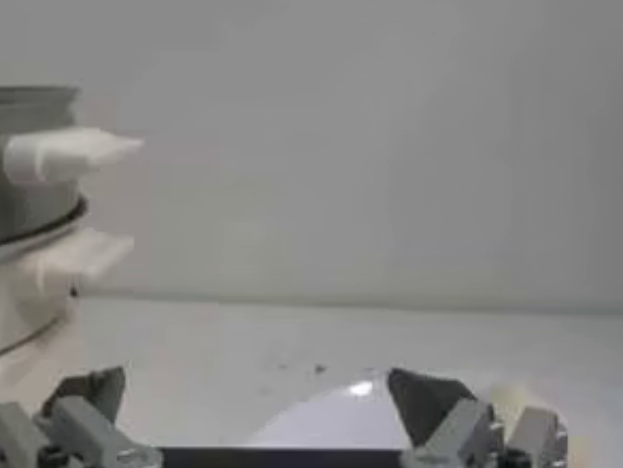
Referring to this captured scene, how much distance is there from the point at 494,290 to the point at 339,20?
1.001ft

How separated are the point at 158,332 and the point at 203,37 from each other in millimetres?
287

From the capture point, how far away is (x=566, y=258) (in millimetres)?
703

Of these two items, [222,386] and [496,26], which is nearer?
[222,386]

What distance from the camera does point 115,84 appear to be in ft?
2.225

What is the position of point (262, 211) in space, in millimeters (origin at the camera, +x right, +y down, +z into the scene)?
(-51, -22, 696)

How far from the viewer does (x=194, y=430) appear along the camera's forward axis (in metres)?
0.473

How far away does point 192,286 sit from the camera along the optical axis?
0.706m

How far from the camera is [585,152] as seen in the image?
2.235ft

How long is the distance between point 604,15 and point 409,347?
13.52 inches

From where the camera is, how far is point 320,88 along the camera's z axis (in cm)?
67.1

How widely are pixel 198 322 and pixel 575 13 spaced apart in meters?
0.444

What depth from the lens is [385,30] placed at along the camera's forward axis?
660mm

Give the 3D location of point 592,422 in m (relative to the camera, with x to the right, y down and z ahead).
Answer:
(0.196, 0.133, 0.522)

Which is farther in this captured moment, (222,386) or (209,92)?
(209,92)

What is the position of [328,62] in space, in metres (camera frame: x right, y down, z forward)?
(0.014, -0.163, 0.666)

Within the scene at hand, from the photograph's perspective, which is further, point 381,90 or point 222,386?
point 381,90

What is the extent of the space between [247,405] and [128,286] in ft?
0.825

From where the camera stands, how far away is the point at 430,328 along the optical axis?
0.676 m

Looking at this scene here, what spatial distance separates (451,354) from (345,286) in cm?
14.2

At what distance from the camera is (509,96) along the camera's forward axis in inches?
26.44
